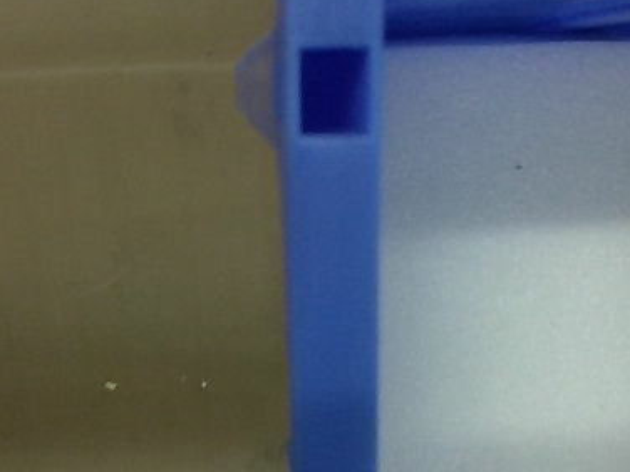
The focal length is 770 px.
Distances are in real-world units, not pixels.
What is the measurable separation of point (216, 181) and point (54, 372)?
0.135m

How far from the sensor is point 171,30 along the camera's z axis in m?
0.359

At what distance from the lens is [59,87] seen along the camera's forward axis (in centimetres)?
36.4

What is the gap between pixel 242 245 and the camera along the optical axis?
0.386 metres

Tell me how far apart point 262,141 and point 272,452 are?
16.9 centimetres

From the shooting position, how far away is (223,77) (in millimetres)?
365

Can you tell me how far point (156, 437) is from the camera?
0.412 meters

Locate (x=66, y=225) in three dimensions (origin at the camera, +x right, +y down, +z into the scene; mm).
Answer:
(-123, -5, 380)

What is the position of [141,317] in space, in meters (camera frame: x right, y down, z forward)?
(-0.089, 0.042, 0.394)

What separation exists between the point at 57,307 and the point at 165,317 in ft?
0.180

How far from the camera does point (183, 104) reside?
36.8 cm

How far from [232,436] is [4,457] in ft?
0.412

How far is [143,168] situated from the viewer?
0.375 meters

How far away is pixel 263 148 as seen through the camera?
0.374m

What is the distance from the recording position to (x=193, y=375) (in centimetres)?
40.4

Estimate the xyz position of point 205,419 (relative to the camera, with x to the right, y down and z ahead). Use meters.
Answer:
(-0.059, 0.099, 0.410)

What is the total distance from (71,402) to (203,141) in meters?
0.158

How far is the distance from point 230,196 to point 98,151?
0.067 metres
